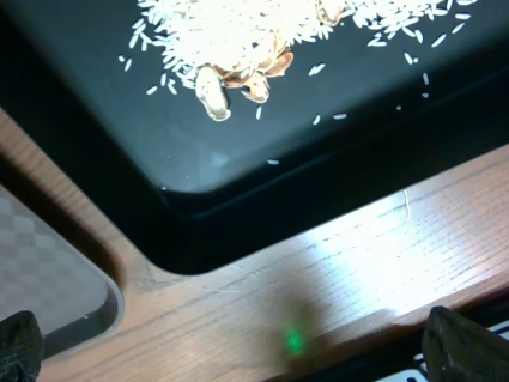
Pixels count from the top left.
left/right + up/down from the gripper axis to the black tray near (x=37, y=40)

left: 8.7 cm; up: 6.5 cm

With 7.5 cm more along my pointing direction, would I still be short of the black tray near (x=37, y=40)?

yes

